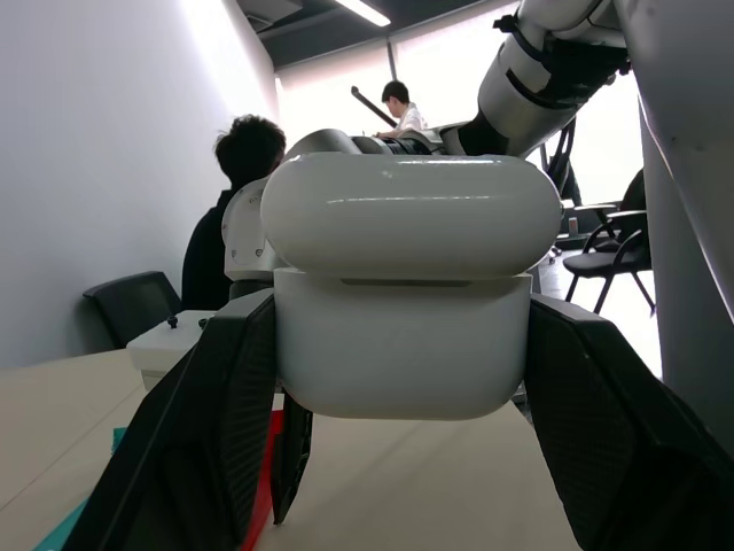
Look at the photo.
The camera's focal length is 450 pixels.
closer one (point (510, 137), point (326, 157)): point (326, 157)
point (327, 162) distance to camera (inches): 3.2
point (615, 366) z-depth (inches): 2.6
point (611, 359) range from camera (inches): 2.6
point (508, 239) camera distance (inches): 3.0
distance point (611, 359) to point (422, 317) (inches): 1.3
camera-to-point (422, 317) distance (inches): 3.3
